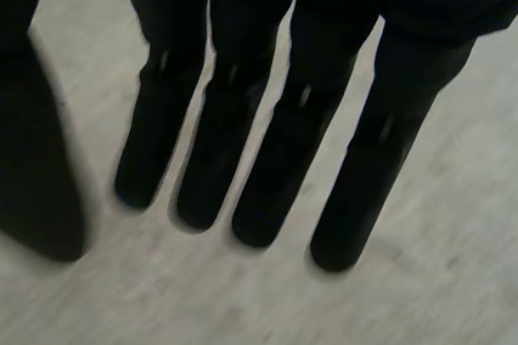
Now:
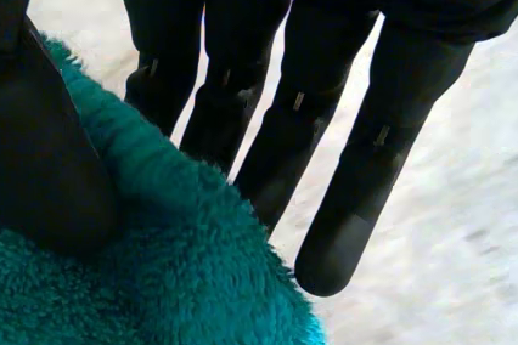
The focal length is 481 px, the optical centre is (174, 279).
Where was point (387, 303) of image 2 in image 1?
out of view
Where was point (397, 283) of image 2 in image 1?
out of view
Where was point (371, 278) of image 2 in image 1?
out of view
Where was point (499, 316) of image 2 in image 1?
out of view
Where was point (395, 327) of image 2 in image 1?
out of view
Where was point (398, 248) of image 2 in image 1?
out of view
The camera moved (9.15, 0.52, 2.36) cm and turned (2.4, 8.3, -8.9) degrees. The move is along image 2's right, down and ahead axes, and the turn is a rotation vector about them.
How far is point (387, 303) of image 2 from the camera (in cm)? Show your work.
Same point in image 1: out of view, so can't triangulate
Estimated depth ~ 56.0 cm
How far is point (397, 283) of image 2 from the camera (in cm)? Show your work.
Same point in image 1: out of view, so can't triangulate
Estimated depth ~ 56.6 cm
